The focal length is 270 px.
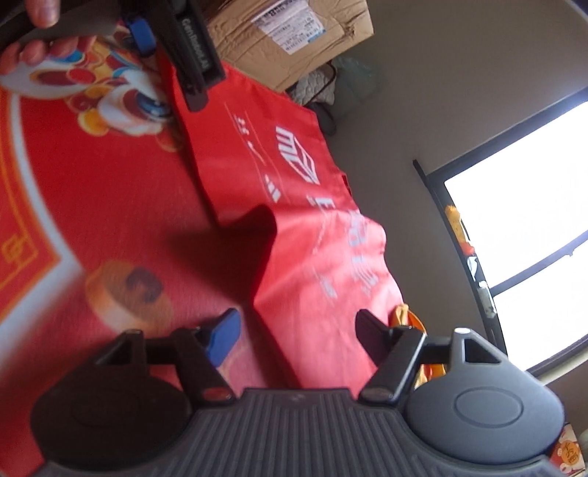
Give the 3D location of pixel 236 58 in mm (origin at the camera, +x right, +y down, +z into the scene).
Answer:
(-89, -281, 319)

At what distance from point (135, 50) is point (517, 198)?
155.7cm

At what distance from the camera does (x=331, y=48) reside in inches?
15.74

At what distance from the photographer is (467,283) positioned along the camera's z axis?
113.4 cm

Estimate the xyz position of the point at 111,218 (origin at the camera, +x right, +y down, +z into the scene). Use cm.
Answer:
(-9.8, -1.7, 11.9)

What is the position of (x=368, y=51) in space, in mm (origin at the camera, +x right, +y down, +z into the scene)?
(365, -1020, 1085)

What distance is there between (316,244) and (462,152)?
1192mm

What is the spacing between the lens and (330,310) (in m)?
0.242

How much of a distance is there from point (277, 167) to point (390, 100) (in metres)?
1.127

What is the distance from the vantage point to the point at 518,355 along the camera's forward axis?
3.757 ft

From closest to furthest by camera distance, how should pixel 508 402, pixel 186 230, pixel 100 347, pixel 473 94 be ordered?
1. pixel 508 402
2. pixel 100 347
3. pixel 186 230
4. pixel 473 94

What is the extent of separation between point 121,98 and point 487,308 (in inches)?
58.76

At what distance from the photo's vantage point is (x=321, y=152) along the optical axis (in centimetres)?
49.5

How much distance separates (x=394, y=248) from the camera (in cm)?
125.4

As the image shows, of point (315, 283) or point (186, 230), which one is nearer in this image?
point (186, 230)

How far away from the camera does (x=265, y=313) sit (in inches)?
7.04

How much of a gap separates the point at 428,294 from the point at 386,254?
0.970 feet

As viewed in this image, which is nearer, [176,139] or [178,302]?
[178,302]

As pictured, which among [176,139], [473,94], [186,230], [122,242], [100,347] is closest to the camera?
[100,347]

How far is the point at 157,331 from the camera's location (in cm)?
11.6

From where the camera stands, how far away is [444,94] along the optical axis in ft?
3.317

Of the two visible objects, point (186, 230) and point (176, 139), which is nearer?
point (186, 230)

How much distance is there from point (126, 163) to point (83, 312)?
0.098 metres
